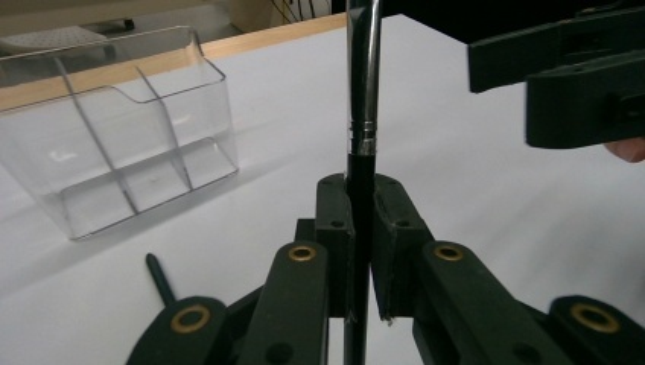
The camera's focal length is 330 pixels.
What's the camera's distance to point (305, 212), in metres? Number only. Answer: 0.253
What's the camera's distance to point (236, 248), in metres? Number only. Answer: 0.227
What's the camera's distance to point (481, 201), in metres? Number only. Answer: 0.271
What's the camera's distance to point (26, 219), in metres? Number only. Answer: 0.232
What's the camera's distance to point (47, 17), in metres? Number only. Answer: 1.088
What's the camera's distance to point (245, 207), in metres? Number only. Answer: 0.253
